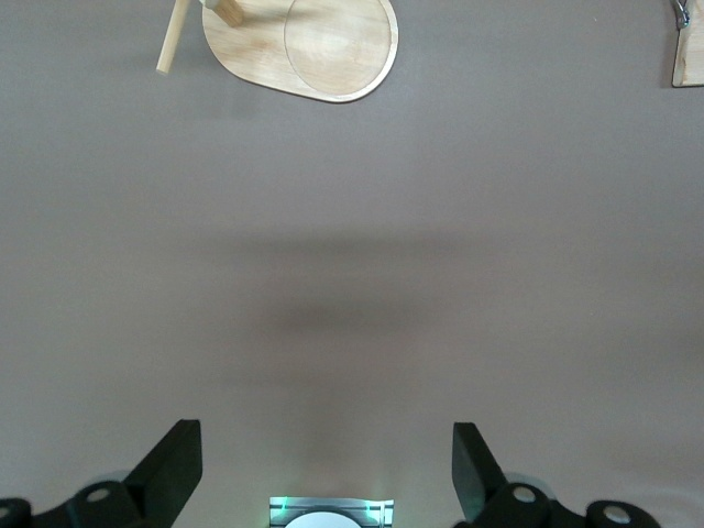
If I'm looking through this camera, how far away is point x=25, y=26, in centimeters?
~47.5 centimeters
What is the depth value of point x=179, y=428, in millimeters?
~141 millimeters
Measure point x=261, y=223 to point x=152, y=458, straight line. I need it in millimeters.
~439 millimeters
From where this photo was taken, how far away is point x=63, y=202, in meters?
~0.532 meters
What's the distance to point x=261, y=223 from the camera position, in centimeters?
~54.2 centimeters
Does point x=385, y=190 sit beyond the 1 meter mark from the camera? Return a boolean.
false
